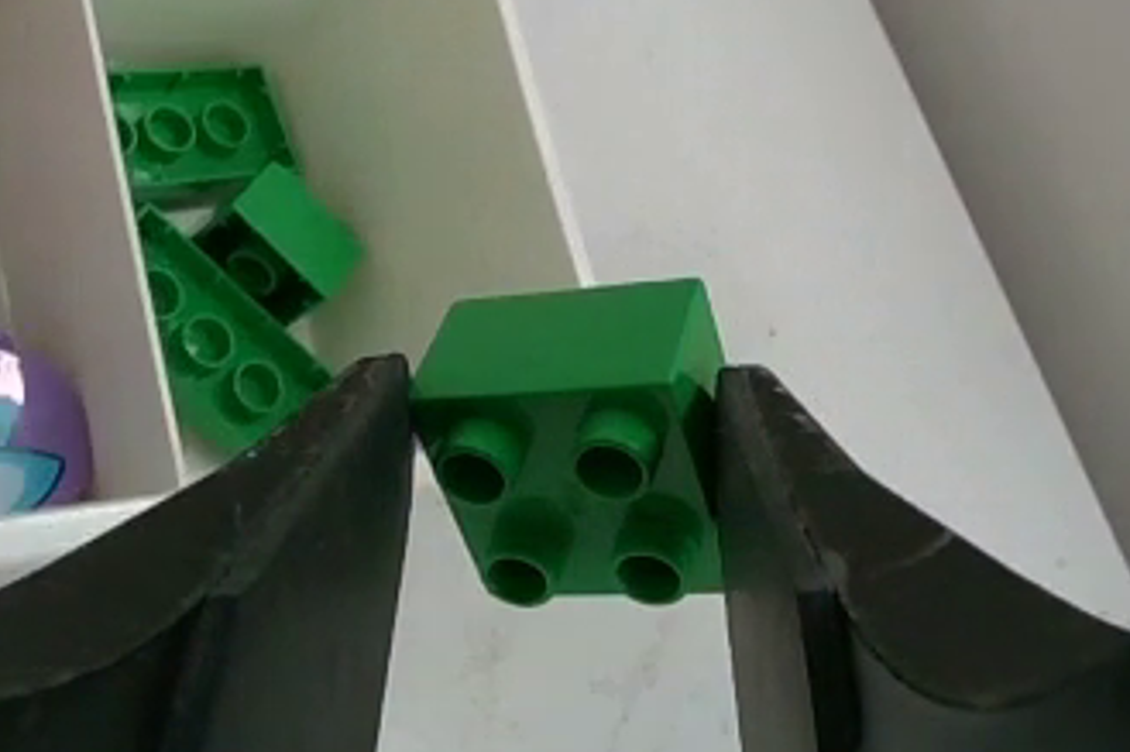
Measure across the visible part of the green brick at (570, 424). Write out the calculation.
Actual span ≈ 3.3 cm
Endpoints: (570, 293), (570, 592)
Span in the image = 592 - 293 = 299 px
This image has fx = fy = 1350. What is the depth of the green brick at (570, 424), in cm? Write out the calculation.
Distance = focal length · actual span / span in the image = 1350 · 3.3 / 299 = 14.9 cm
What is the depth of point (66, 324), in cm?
26.9
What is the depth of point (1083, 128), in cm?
62.8
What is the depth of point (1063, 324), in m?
0.644
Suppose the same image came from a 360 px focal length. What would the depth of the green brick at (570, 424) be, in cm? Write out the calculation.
Distance = focal length · actual span / span in the image = 360 · 3.3 / 299 = 4.0 cm
